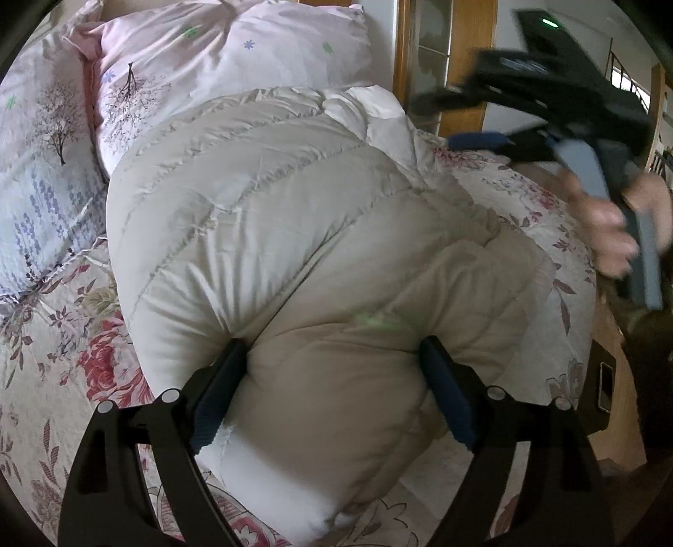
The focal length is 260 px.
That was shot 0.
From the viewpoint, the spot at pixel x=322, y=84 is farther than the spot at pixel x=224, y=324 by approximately 9.2 inches.
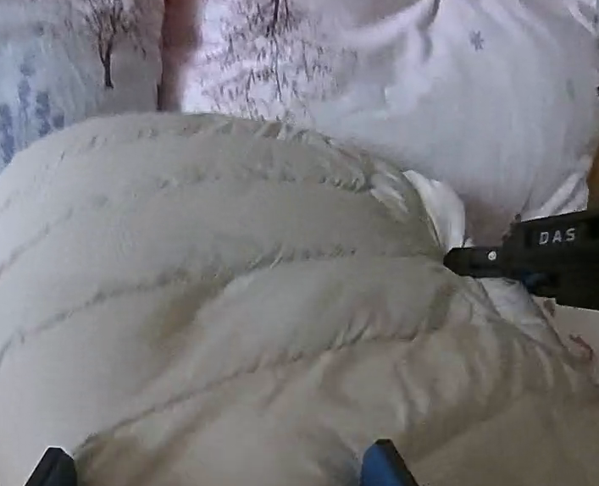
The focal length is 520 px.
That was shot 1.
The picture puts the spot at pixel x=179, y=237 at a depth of 7.1 inches.
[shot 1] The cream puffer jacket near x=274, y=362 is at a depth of 5.8 inches.
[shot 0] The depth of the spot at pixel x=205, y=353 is 3.9 inches.
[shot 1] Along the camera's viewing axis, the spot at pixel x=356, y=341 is 6.4 inches out.
